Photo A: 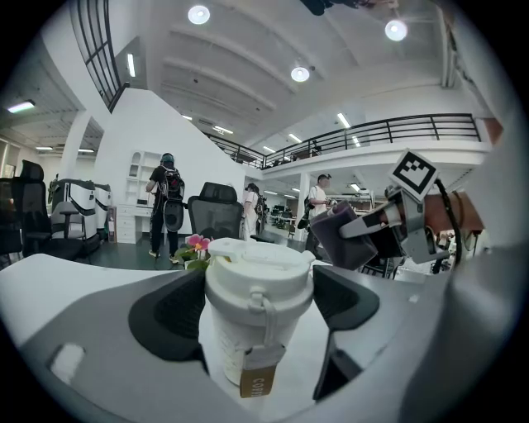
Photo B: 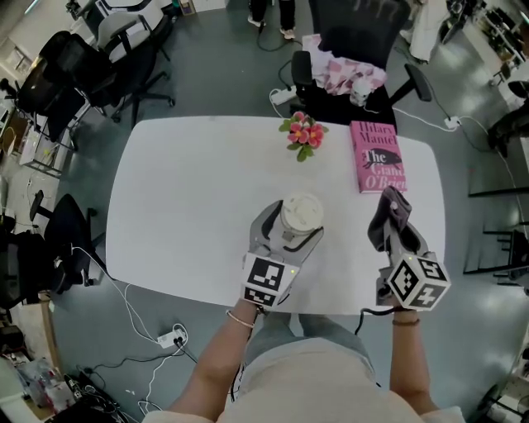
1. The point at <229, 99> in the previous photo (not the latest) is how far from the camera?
approx. 484 cm
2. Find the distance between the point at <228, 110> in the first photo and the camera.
approx. 550 cm
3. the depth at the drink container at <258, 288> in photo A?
approx. 8 cm
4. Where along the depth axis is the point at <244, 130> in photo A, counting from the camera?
approx. 714 cm
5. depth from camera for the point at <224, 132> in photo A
approx. 703 cm
